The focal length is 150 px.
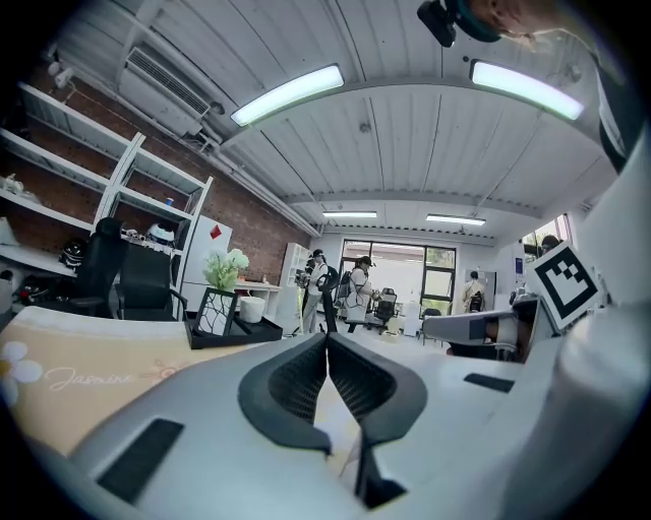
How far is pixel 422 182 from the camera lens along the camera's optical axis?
2.180 meters

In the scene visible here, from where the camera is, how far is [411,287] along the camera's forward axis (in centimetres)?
399.2

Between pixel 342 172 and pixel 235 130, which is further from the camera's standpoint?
pixel 342 172

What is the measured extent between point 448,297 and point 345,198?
3.930 m

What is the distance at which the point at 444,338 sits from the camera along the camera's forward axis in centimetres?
13.0

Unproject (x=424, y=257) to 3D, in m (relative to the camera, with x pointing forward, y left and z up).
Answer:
(3.994, -2.884, 0.054)

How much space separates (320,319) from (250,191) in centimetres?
346.7

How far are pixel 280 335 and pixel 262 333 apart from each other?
7.8 cm

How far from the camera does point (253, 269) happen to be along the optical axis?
3097mm

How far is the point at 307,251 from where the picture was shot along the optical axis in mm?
4655

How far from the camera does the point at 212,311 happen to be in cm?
39.8

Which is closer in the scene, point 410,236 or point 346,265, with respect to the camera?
point 410,236

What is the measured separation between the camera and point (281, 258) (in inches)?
154.06

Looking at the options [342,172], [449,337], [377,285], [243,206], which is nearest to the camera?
[449,337]

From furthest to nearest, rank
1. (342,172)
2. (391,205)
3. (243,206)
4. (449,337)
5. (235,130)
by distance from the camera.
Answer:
(391,205) > (243,206) > (342,172) > (235,130) > (449,337)

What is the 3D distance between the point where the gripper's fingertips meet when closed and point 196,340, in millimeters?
414

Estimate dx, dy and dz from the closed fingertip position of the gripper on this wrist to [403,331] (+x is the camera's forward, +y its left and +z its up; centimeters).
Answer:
(345.7, -205.0, -185.8)

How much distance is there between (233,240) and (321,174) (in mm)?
2028

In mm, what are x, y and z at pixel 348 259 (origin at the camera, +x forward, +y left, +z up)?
(4748, -728, -6)

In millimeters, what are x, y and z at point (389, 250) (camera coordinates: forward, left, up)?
(4433, -1934, 272)

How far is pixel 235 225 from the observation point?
102.40 inches

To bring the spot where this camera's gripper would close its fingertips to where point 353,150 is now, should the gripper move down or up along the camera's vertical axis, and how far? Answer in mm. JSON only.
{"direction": "up", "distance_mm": 1620}

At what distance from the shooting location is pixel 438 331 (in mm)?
135

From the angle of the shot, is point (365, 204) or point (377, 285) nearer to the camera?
point (365, 204)

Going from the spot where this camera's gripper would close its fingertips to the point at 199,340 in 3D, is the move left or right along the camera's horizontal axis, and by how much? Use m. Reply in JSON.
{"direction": "left", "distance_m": 0.331}

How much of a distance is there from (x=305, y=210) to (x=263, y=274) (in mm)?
2063

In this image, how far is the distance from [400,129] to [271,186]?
9.065 feet
